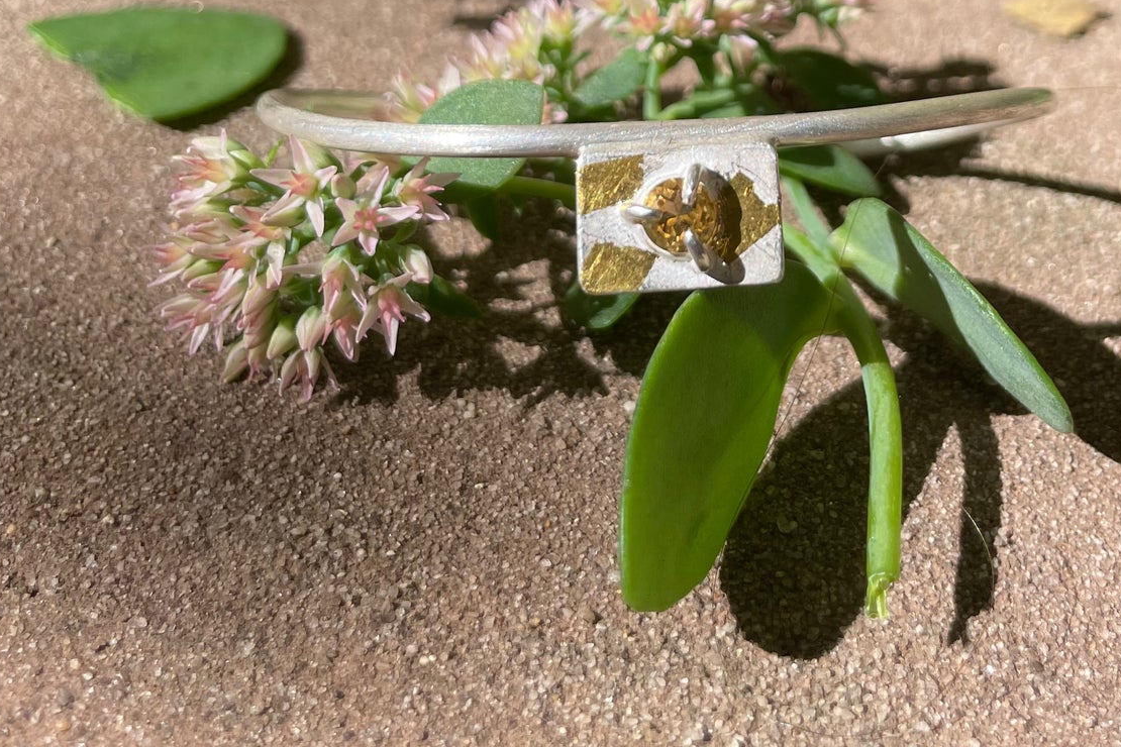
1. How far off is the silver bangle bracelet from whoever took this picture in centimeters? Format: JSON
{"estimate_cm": 17}
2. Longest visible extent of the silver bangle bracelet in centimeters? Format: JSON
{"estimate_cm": 6}
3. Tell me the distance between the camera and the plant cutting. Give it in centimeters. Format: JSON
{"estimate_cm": 17}
